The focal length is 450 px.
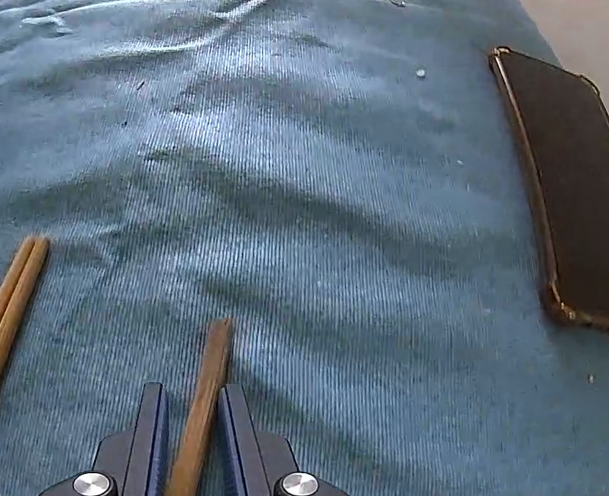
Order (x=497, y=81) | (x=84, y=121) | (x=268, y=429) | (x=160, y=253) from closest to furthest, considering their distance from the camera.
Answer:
(x=268, y=429), (x=160, y=253), (x=84, y=121), (x=497, y=81)

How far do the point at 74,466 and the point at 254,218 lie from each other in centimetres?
10.0

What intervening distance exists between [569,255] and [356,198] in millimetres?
93

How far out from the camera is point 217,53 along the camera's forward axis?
0.197 m

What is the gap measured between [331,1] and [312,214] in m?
0.153

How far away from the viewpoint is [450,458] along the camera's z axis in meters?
0.125

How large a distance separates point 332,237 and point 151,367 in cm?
7.4

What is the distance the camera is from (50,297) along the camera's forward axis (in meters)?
0.129

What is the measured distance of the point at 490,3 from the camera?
276 millimetres

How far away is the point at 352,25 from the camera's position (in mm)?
225

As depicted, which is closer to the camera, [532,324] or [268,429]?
[268,429]

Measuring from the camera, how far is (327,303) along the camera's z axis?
0.471ft

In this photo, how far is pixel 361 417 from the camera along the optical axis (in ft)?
0.419

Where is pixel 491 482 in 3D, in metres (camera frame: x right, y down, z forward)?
(0.065, 0.071, 0.123)

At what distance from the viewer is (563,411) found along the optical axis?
0.453 ft

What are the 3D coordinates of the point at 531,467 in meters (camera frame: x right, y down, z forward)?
(0.082, 0.070, 0.127)

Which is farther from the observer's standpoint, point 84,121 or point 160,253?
point 84,121

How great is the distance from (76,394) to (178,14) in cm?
19.5

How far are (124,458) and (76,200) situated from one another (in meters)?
0.104

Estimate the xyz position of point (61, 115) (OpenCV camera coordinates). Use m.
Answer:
(-0.102, -0.060, 0.169)

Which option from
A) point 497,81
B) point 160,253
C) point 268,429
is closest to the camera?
point 268,429

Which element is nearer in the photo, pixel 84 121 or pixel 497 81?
pixel 84 121

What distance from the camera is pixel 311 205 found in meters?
0.161
